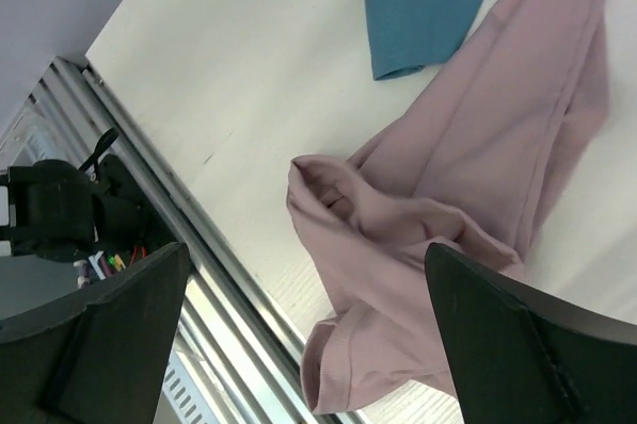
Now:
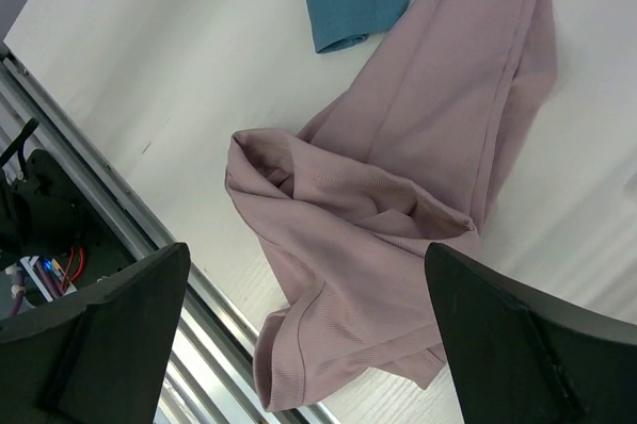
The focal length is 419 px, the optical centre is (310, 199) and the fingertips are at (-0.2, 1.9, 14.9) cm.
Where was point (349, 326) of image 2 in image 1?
[394, 340]
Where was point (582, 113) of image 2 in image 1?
[631, 150]
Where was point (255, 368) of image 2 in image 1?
[302, 372]
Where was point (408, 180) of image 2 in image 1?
[456, 209]
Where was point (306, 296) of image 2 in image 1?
[356, 309]
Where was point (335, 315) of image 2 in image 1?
[382, 329]
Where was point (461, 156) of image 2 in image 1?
[510, 186]
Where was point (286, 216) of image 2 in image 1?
[336, 238]
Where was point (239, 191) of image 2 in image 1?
[297, 208]
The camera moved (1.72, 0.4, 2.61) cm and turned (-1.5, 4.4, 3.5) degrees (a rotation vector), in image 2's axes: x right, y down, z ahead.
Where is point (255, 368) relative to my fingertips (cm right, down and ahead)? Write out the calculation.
In image 1: (302, 372)
Lens distortion: small
Without the rotation = (302, 372) rotated by (1.5, -4.4, -3.5) degrees = (280, 361)
Disparity in x = 280 - 255 = 25 px
Pixels from centre = 280 - 310 = -30 px
Depth = (focal length * move right - pixels from centre * move ahead) / disparity = (419 * 1.72 - (-30) * 2.61) / 25 = (720.68 - (-78.3)) / 25 = 798.98 / 25 = 32.0 cm
Right of the camera = (x - centre x) * depth / focal length = (255 - 310) * 32.0 / 419 = -4.2 cm
Down from the camera = (y - centre y) * depth / focal length = (368 - 199) * 32.0 / 419 = 12.9 cm
From the fingertips = (right, down, depth) - fingertips = (-4.2, 12.9, 32.0) - (-0.2, 1.9, 14.9) = (-4.0, 11.0, 17.1) cm
Between the fingers? no
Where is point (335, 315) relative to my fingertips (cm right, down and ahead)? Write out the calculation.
In image 1: (382, 329)
Lens distortion: small
Without the rotation = (382, 329) rotated by (1.5, -4.4, -3.5) degrees = (356, 312)
Disparity in x = 356 - 335 = 21 px
Pixels from centre = 356 - 310 = 46 px
Depth = (focal length * move right - pixels from centre * move ahead) / disparity = (419 * 1.72 - 46 * 2.61) / 21 = (720.68 - 120.06) / 21 = 600.62 / 21 = 28.6 cm
Right of the camera = (x - centre x) * depth / focal length = (335 - 310) * 28.6 / 419 = 1.7 cm
Down from the camera = (y - centre y) * depth / focal length = (315 - 199) * 28.6 / 419 = 7.9 cm
From the fingertips = (right, down, depth) - fingertips = (1.7, 7.9, 28.6) - (-0.2, 1.9, 14.9) = (1.9, 6.0, 13.7) cm
Between the fingers? no
